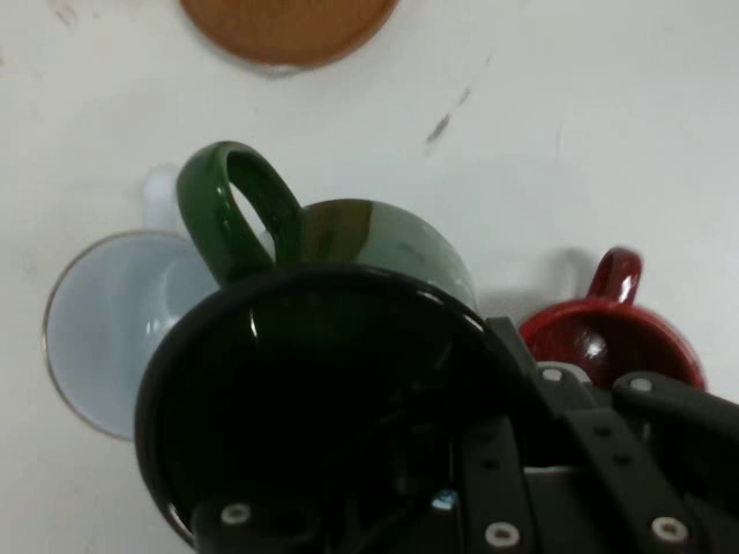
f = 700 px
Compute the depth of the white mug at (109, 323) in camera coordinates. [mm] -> 385 millimetres
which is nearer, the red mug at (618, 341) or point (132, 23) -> the red mug at (618, 341)
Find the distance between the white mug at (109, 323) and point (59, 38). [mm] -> 202 millimetres
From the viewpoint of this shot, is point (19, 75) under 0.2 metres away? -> no
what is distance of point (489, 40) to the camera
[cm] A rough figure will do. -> 43 centimetres
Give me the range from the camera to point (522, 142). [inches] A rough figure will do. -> 17 inches
